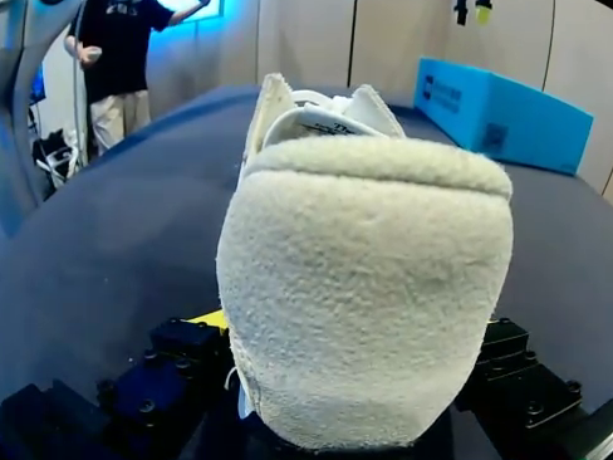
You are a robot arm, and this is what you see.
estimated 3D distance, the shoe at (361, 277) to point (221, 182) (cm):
25.4
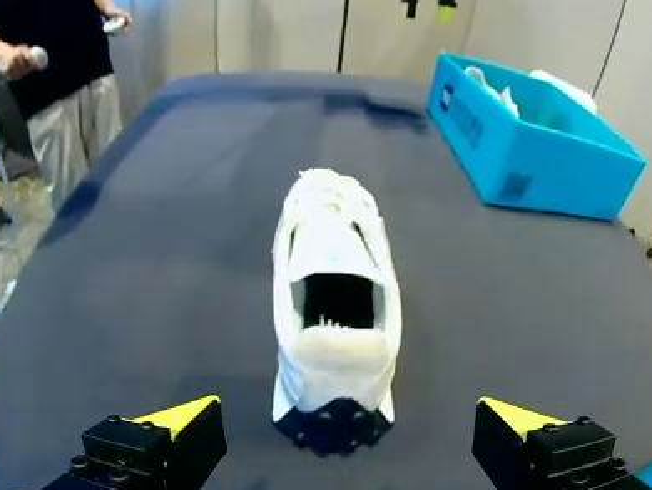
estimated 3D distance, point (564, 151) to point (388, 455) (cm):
44.8
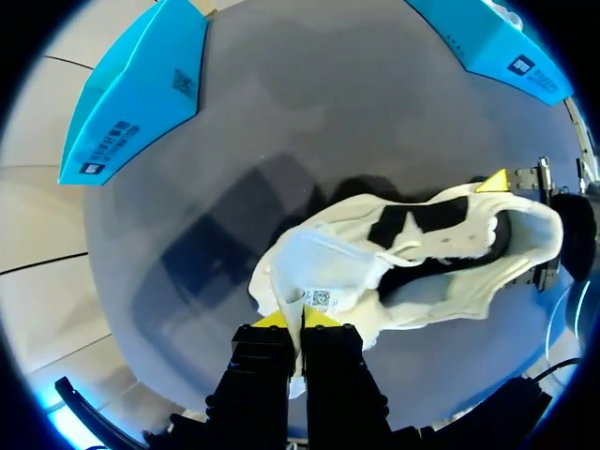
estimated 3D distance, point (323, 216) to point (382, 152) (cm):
9.4
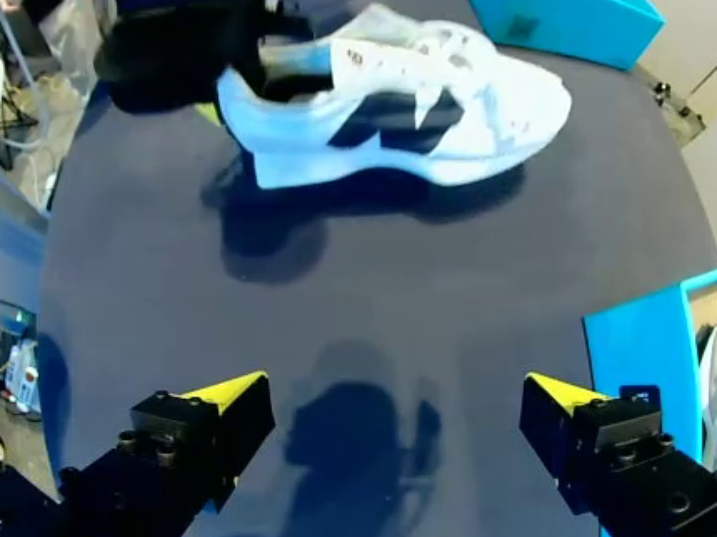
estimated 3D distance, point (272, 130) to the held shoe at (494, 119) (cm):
16.7
